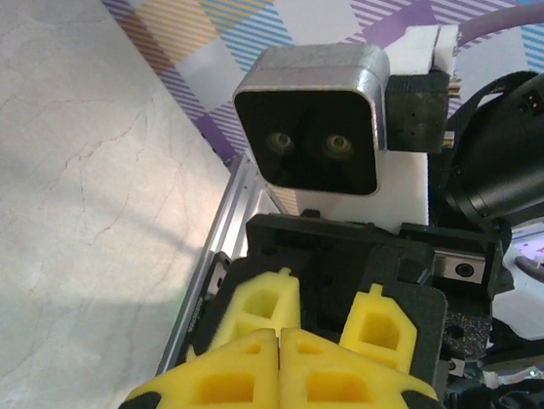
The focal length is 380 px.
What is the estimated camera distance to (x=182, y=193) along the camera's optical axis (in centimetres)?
47.9

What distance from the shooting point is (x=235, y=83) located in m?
0.58

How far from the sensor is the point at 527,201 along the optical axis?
0.17 metres

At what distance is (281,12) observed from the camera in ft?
1.67

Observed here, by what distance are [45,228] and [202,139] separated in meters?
0.28

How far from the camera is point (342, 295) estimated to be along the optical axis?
0.14 m

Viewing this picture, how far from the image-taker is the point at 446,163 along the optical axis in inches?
7.32

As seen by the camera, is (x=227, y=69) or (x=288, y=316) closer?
(x=288, y=316)

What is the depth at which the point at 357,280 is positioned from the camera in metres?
0.14

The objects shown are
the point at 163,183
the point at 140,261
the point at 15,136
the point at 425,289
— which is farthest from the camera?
the point at 163,183

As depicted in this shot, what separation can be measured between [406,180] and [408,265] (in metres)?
0.03

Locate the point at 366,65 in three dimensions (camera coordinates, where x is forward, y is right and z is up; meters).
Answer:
(0.102, 0.025, 0.037)

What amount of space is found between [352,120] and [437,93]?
23 mm

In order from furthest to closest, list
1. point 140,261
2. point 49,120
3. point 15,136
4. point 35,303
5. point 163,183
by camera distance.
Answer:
point 163,183
point 140,261
point 49,120
point 15,136
point 35,303

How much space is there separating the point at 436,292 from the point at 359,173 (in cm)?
4.2

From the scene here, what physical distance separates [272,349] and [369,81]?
7.0 cm

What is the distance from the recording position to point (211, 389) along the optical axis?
7.1 cm

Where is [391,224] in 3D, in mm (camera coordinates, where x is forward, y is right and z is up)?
(148, 46, -8)

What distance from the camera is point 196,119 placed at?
2.066 ft

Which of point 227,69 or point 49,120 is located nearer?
point 49,120

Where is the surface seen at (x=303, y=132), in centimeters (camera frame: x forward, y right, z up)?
(11.5, 1.0, 2.2)

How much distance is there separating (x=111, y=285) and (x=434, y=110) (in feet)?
1.07

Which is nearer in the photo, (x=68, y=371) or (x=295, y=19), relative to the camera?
(x=68, y=371)
